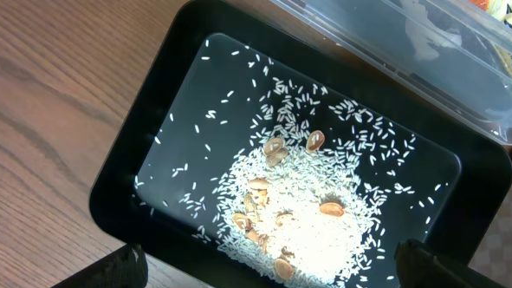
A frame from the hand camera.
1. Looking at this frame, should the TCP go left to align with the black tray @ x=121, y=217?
Yes
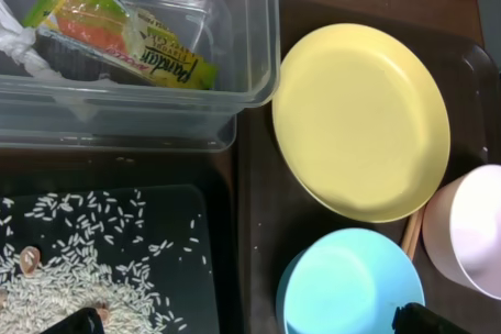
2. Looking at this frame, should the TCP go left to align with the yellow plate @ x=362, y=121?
No
